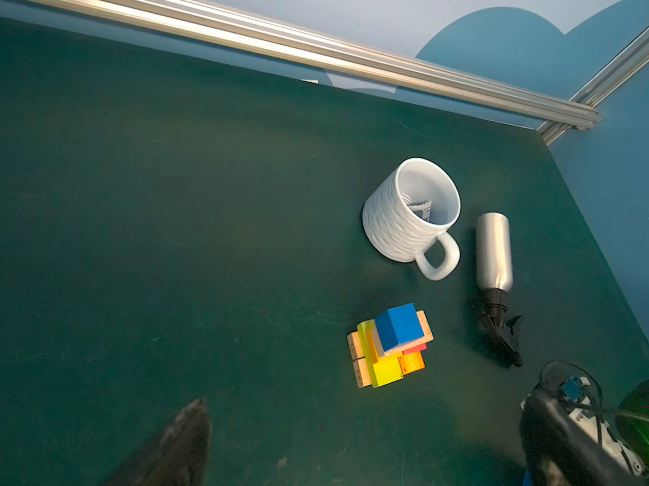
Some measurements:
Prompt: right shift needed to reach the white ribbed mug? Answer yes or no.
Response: Yes

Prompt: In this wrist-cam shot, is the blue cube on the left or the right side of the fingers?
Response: From what I can see, right.

